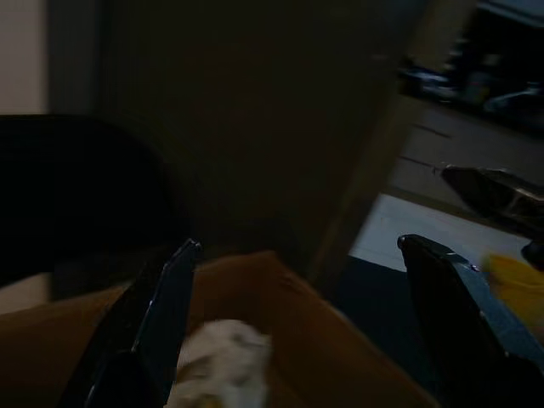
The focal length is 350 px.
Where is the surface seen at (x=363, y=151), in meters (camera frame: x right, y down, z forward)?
(0.145, -0.082, 0.571)

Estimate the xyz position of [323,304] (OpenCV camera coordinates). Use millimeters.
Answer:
(63, 136, 456)

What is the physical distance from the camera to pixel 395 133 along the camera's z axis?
0.552 meters

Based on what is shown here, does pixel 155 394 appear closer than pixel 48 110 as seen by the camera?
Yes

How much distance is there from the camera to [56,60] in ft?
1.588

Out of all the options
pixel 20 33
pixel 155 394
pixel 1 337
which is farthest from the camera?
pixel 20 33

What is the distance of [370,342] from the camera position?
415mm

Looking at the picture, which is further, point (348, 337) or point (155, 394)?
point (348, 337)

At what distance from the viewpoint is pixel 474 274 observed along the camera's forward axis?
8.0cm

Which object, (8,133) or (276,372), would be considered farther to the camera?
(276,372)

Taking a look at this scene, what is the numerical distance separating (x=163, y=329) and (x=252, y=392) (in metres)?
0.336

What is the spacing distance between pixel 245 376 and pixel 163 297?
1.039 ft

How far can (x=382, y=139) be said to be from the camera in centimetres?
55.8

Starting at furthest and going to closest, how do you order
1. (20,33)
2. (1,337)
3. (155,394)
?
(20,33) > (1,337) > (155,394)

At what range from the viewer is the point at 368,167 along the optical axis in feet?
1.903

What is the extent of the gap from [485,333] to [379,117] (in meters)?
0.521

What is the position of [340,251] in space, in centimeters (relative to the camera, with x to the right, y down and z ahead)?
(12.1, 9.3, 64.5)

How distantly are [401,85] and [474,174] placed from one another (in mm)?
386

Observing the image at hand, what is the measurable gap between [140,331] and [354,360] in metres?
0.413

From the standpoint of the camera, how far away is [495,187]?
0.602ft

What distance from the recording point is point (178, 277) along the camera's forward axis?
8.8 cm

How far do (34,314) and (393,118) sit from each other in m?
0.524

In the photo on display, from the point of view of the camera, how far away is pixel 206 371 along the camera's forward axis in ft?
1.080
